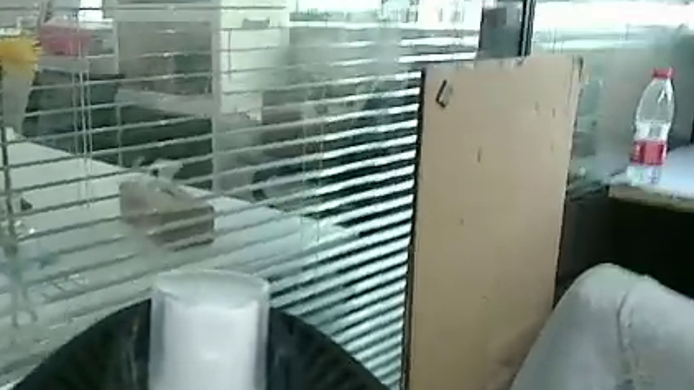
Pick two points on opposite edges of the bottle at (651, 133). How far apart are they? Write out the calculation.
Physical size ≈ 20.2 cm
Opposite edges: (644, 183), (661, 68)
Size in the image = √((661 − 644)² + (183 − 68)²) = 116 px
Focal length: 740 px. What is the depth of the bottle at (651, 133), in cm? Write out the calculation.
Distance = focal length × physical size / size in the image = 740 × 20.2 / 116 = 128.9 cm
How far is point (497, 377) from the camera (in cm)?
115.8
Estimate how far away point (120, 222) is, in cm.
72.3
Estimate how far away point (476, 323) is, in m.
1.095
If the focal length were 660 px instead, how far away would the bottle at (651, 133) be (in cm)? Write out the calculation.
Distance = focal length × physical size / size in the image = 660 × 20.2 / 116 = 114.9 cm
